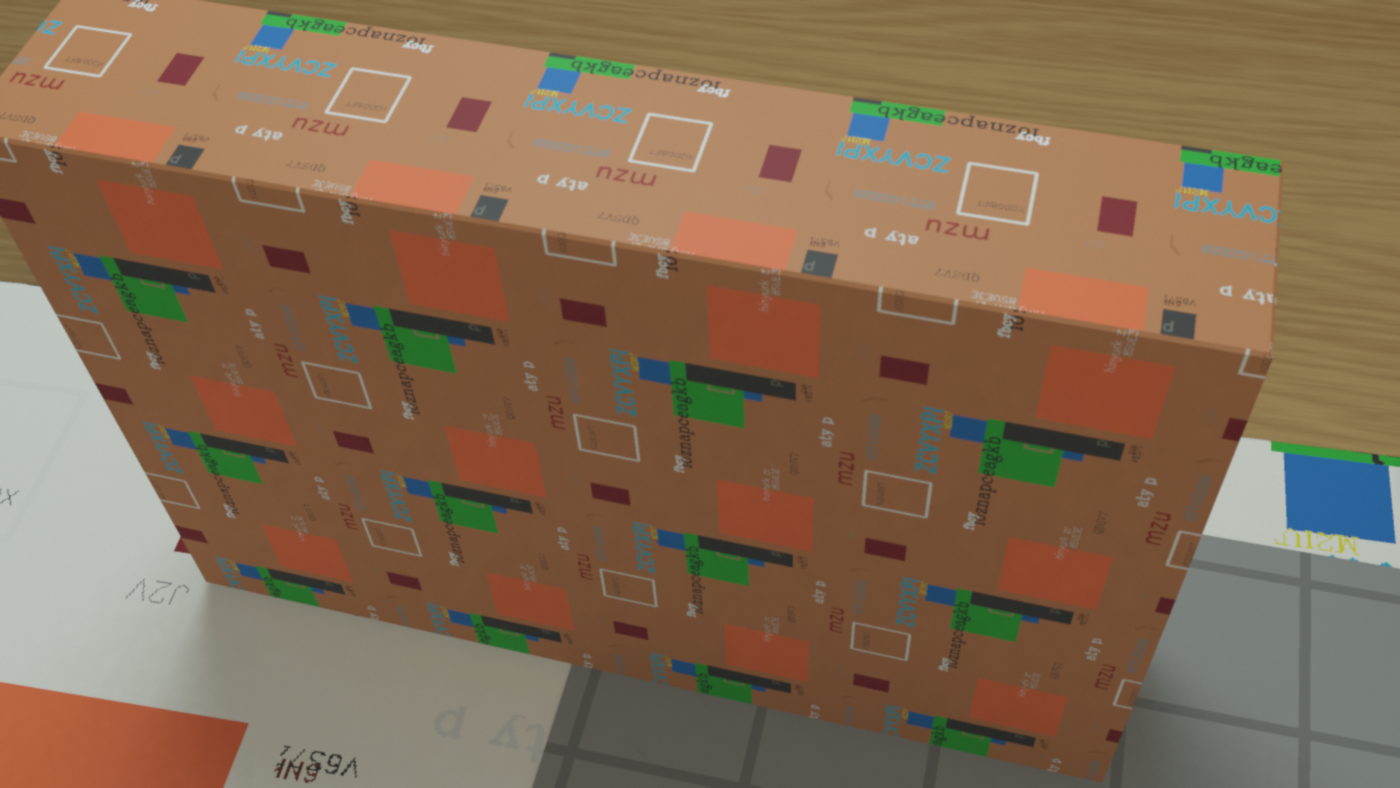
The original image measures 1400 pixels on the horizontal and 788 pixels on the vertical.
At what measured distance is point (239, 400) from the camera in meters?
0.409

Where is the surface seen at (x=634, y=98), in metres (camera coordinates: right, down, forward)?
(-0.015, -0.066, 0.347)

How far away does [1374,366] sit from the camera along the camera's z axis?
140.2cm

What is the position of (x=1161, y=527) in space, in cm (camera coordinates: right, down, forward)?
(10.3, 3.0, 34.7)

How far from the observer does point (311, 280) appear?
35.8 cm

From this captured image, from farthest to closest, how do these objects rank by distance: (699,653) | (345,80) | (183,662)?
(183,662)
(699,653)
(345,80)

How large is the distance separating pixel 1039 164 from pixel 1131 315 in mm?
44

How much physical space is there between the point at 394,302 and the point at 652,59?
4.541ft

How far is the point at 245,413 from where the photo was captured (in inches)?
16.27

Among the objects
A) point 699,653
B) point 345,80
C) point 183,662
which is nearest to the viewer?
point 345,80

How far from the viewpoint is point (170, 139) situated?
345 millimetres

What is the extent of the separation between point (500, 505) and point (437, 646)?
0.302 feet

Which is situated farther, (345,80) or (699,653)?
(699,653)

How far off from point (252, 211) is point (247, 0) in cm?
155.9

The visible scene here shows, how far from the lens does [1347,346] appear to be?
141.7 centimetres

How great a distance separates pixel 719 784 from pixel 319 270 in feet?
0.650

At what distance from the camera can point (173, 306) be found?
38.2 cm

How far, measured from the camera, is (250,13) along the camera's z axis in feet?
1.216

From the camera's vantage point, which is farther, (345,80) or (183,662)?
(183,662)

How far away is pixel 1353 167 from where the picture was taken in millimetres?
1556

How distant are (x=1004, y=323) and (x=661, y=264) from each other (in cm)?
7.1

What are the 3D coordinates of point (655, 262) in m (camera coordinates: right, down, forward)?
(-0.009, -0.027, 0.321)
